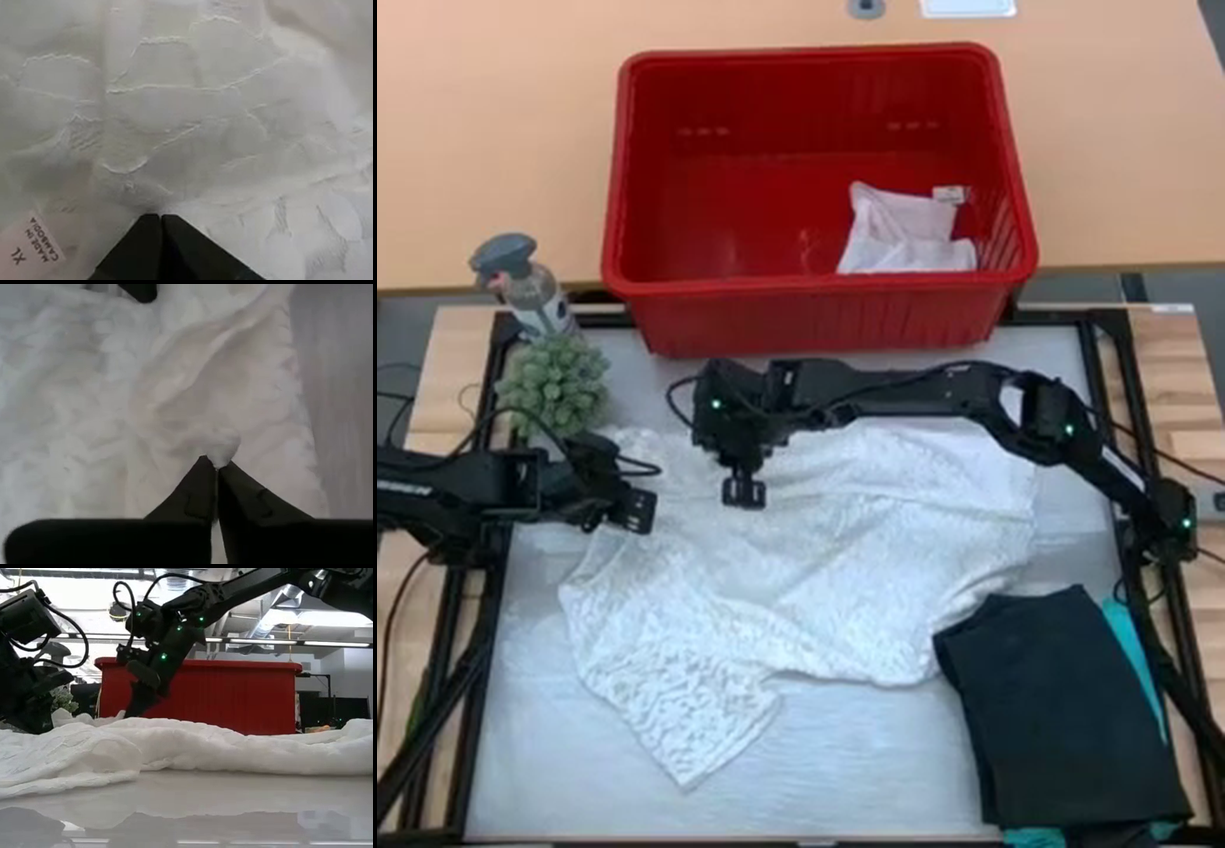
Relative to the camera, is the spot at pixel (x=171, y=8) nearer than the spot at pixel (x=331, y=238)? (Y/N)
Y.

I want to know how far the spot at pixel (x=335, y=245) is from the camera. (in metres)
0.139 m.

Compute the depth of the spot at pixel (x=256, y=264) in camera coordinates. (in metres)
0.124 m.

The spot at pixel (x=171, y=216) — depth? (in metres)
0.105 m.

The spot at pixel (x=76, y=137) and the spot at pixel (x=259, y=221): which one is nearer to the camera?
The spot at pixel (x=76, y=137).

What's the straight distance from the spot at pixel (x=171, y=216) over to the spot at pixel (x=76, y=137)? (in metres)
0.030 m.

What's the spatial distance between the spot at pixel (x=256, y=264) and the spot at pixel (x=259, y=221)? (in metres)
0.012 m.

Let me check the distance from the spot at pixel (x=171, y=8) to the spot at pixel (x=335, y=245). (in metres)
0.087 m.

